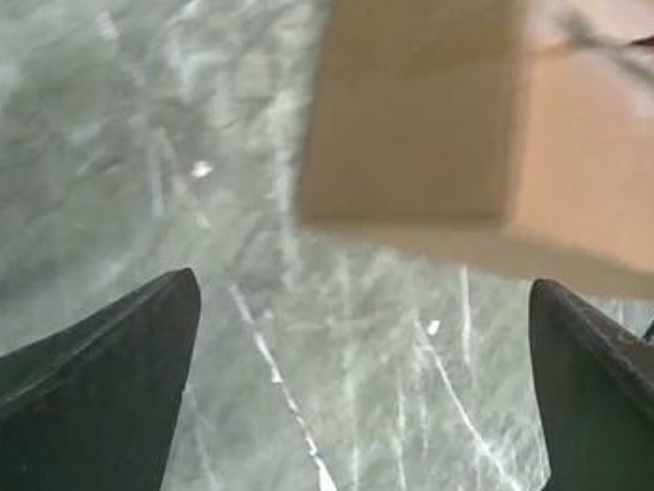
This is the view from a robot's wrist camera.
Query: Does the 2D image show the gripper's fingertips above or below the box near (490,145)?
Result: below
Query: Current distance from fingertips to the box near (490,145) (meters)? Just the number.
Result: 0.092
